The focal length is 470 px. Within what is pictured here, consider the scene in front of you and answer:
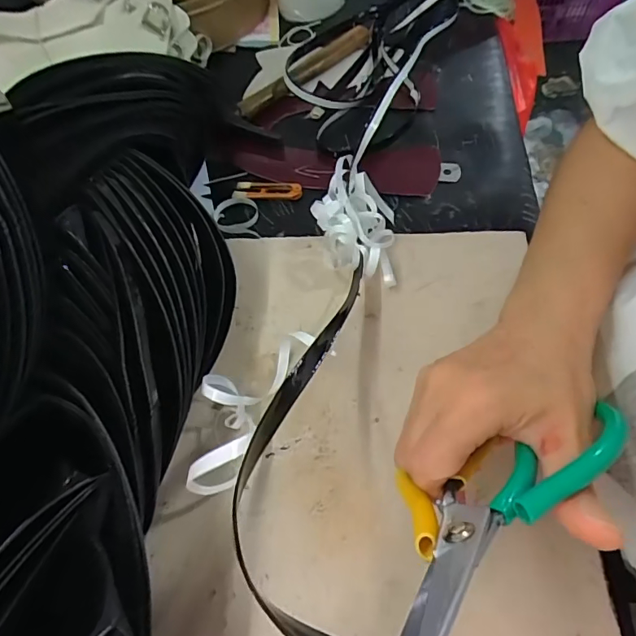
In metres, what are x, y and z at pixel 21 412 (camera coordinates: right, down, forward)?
(-0.166, 0.053, 0.262)

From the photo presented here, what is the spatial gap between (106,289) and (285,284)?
15.6cm

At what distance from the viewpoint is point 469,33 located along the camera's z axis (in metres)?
0.63

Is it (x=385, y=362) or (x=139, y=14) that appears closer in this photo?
(x=385, y=362)

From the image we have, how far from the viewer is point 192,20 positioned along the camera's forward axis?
0.57 metres

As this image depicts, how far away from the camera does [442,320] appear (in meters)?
0.38

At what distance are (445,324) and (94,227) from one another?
0.885 feet

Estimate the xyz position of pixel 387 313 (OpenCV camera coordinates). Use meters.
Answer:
(0.058, -0.004, 0.388)

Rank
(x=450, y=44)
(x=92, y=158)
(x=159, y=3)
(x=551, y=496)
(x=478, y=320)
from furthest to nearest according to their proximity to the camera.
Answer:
(x=450, y=44), (x=159, y=3), (x=478, y=320), (x=92, y=158), (x=551, y=496)

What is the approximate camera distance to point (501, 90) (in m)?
0.57

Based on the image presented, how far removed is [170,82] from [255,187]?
0.12m

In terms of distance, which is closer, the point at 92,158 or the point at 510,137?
the point at 92,158

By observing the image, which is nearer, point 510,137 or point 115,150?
point 115,150

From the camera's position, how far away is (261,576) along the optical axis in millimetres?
298

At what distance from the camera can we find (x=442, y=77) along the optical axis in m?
0.58

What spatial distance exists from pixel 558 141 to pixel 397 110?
1.32 meters

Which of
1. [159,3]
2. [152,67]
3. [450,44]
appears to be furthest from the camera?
[450,44]

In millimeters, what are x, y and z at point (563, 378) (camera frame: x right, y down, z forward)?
(117, 29, 222)

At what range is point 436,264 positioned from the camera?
0.41 meters

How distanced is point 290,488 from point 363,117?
1.393ft

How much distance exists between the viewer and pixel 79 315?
29.0 centimetres

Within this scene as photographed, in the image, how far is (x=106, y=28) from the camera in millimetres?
502

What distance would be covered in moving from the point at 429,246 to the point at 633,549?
260 millimetres
